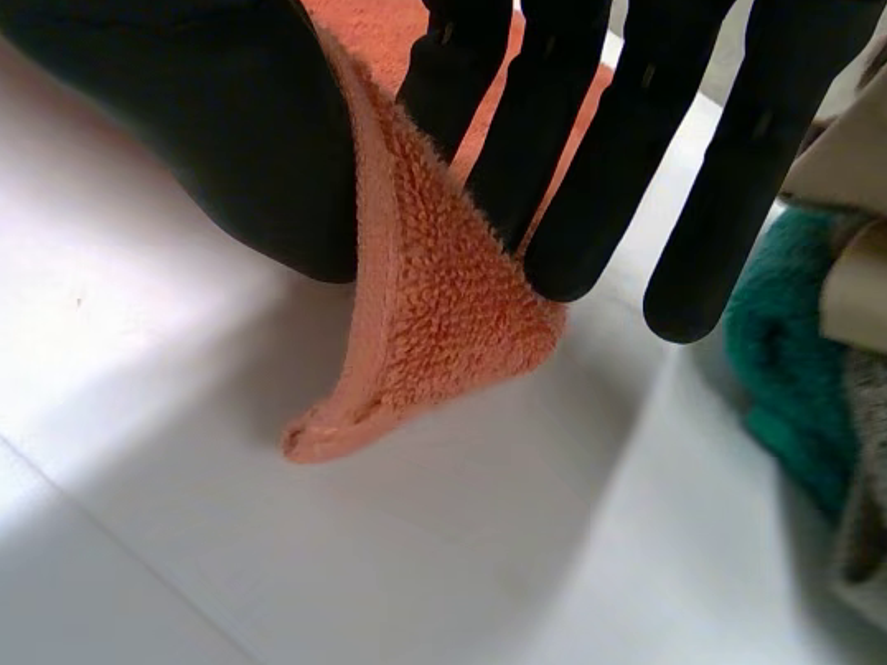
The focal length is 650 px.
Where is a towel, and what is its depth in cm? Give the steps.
Position in the image: (790, 370)
Opposite edges: (736, 371), (841, 361)
Apparent span = √((841 − 736)² + (371 − 361)²) = 105 px
Actual span ≈ 2.9 cm
Depth = focal length × actual span ÷ apparent span = 650 × 2.9 ÷ 105 = 18.0 cm
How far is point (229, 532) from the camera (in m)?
0.11
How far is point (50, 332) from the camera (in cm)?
11.6
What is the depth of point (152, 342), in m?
0.12
